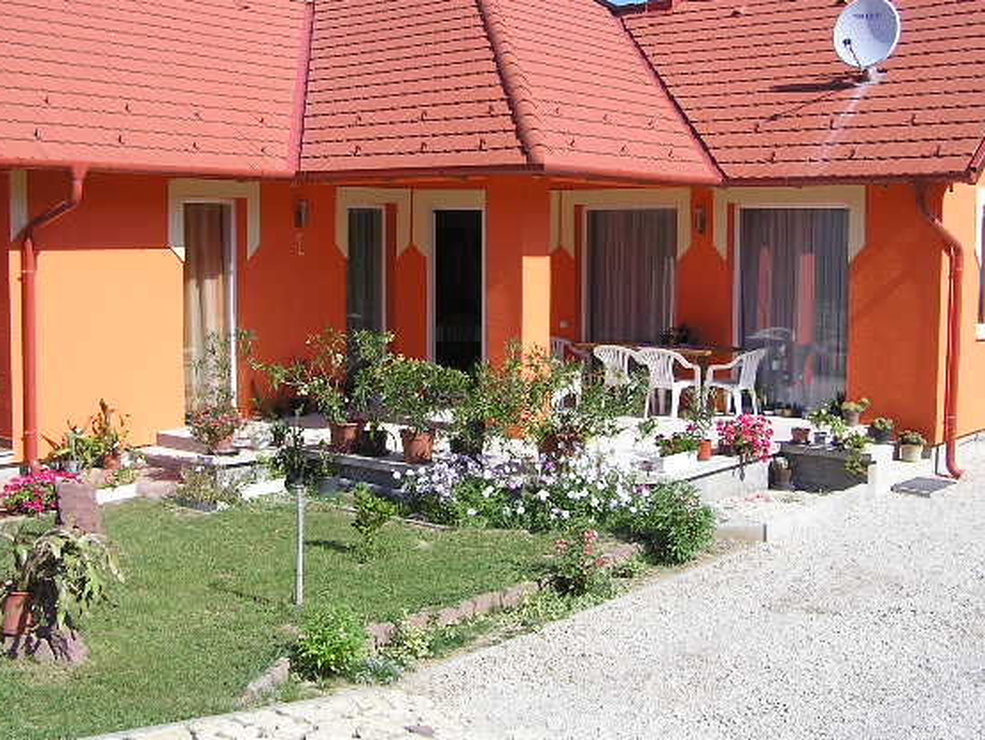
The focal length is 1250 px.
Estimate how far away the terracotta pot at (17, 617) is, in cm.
678.5
